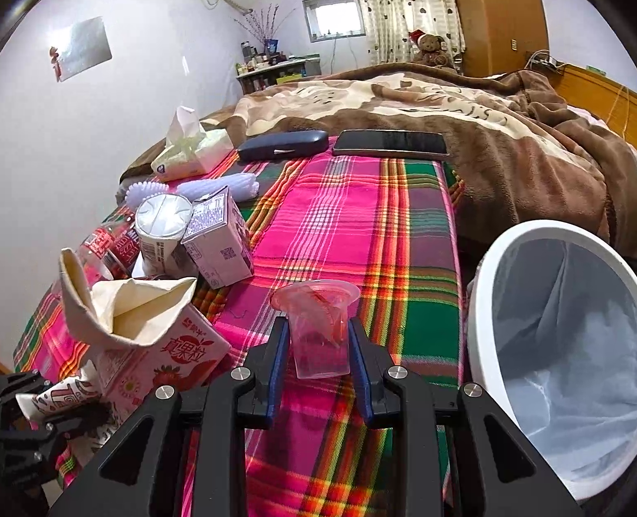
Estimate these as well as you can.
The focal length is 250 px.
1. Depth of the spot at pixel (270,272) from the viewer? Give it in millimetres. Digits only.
190
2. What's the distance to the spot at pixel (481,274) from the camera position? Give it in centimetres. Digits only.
14.4
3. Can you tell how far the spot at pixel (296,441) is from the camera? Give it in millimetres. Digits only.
103
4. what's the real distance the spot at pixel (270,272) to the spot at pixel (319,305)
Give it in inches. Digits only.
3.5
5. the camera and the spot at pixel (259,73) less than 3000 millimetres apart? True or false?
true
